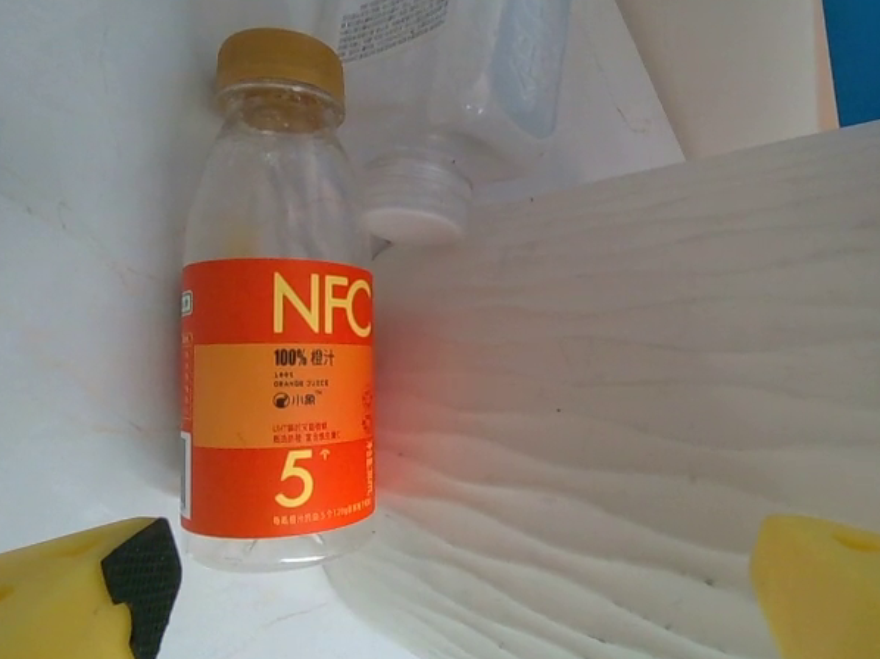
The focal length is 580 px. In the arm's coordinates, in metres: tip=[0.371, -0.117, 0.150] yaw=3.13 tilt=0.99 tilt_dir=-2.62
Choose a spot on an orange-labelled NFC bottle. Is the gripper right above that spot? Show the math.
Orange-labelled NFC bottle: pixel (277, 396)
Where the gripper would land: (165, 460)
Gap right in the picture: about 0.018 m
Gap up in the picture: about 0.017 m
Picture right, in the arm's axes = (cos(yaw), sin(yaw)) = (cos(3.13), sin(3.13)) = (-1.000, 0.012)
Picture up, in the arm's axes = (-sin(yaw), cos(yaw)) = (-0.012, -1.000)
Move = gap right * picture right + gap up * picture up = 0.018 * (-1.000, 0.012) + 0.017 * (-0.012, -1.000) = (-0.018, -0.017) m
New position = tip + move = (0.371, -0.117) + (-0.018, -0.017) = (0.353, -0.134) m
Length of the move = sqrt((-0.018)^2 + (-0.017)^2) = 0.025 m
Lined up (within 0.02 m)? 0.025 >= 0.02, so no
